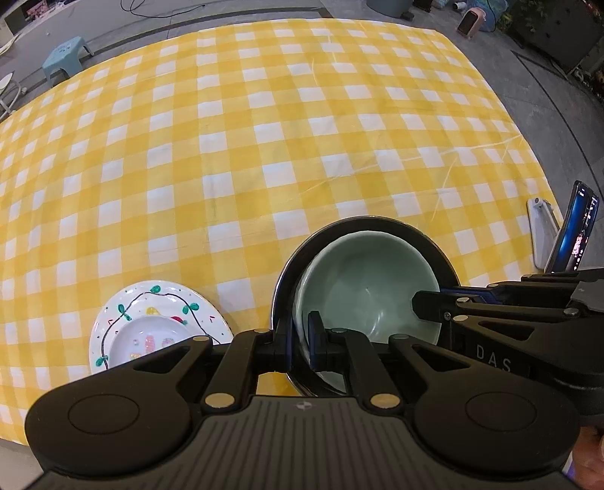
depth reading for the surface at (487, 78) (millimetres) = 1037
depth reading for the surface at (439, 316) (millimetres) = 153
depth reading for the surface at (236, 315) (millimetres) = 237
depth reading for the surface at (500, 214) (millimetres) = 302
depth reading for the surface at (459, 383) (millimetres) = 60
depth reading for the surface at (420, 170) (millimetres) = 302
